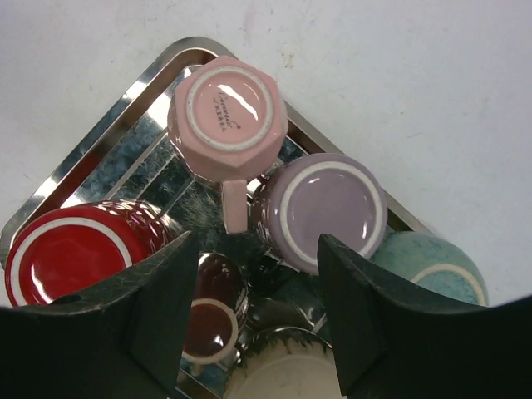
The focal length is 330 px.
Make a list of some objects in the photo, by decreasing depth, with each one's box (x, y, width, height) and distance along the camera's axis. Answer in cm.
- metal tray: [0, 37, 428, 361], 27.8 cm
- purple mug: [251, 153, 136, 122], 21.2 cm
- brown cup: [182, 254, 67, 119], 20.2 cm
- red mug: [5, 200, 167, 106], 19.2 cm
- pink mug: [168, 57, 120, 177], 18.0 cm

